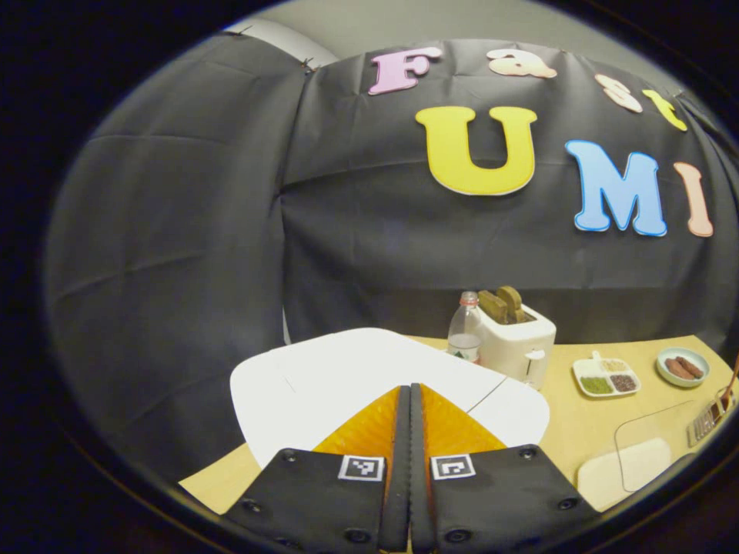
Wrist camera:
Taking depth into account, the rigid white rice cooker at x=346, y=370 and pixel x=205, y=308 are fifty-nine centimetres apart.
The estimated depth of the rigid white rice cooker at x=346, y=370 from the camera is twenty-three centimetres.
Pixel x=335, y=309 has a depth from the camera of eighty-one centimetres.
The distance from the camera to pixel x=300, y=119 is seventy-six centimetres.
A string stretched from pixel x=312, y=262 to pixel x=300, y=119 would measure sixty-six centimetres.
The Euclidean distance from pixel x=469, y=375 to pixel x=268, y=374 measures twenty centimetres.
